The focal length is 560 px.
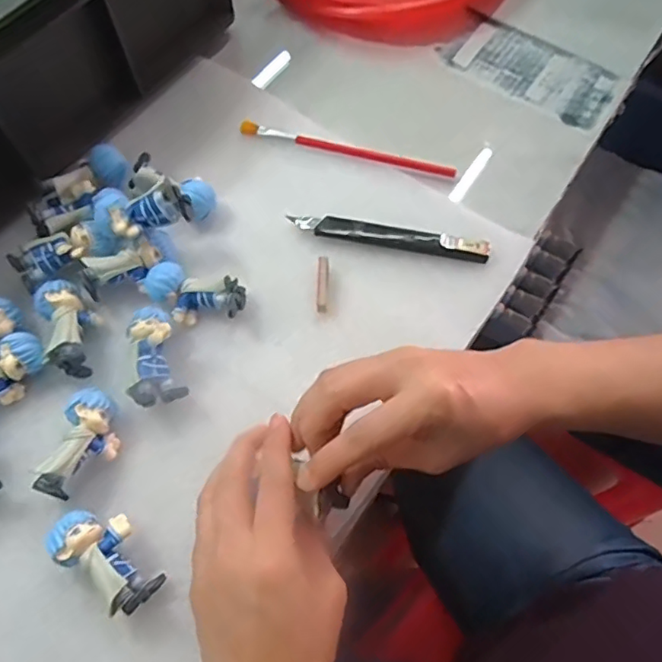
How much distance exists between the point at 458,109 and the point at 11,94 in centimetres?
35.8

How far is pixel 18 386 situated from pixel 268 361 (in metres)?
0.153

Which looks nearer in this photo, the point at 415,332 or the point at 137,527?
the point at 137,527

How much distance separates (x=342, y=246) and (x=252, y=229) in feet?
0.219

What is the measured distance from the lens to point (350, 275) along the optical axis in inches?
15.18

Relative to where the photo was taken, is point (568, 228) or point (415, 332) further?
point (568, 228)

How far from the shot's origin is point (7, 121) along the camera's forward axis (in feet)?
1.481

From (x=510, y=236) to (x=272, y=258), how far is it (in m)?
0.171

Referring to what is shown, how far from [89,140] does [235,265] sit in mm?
215

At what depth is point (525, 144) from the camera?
1.498 feet

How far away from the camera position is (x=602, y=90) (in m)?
0.474

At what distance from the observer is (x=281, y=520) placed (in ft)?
0.845

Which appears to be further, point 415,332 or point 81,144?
point 81,144

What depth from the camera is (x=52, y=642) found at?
287 mm

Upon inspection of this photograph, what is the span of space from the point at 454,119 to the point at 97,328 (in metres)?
0.324

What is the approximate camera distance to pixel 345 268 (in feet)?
1.270

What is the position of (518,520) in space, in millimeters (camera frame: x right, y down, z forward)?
(173, 175, 516)

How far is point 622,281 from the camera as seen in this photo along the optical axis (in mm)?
671

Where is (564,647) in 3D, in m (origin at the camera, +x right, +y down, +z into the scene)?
(0.168, 0.228, 0.402)

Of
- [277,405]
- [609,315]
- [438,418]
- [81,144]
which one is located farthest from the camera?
[609,315]

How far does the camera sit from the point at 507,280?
15.27 inches

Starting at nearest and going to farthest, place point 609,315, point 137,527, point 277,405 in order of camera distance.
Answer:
1. point 137,527
2. point 277,405
3. point 609,315

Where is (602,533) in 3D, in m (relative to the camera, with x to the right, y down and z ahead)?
(0.248, 0.185, 0.512)
